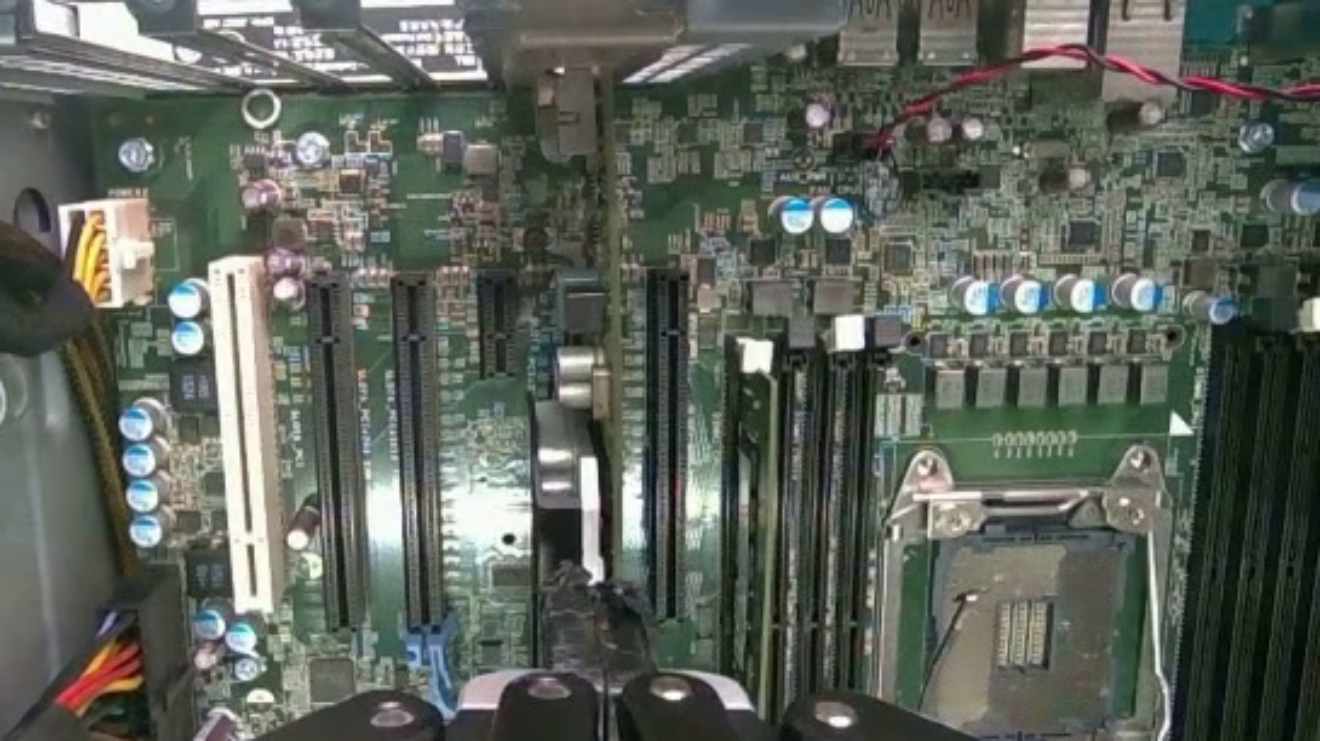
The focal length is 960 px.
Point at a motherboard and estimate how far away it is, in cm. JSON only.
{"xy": [768, 391], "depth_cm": 20.9}
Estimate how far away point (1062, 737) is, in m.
0.253
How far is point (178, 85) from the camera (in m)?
0.199
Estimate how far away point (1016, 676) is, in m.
0.251
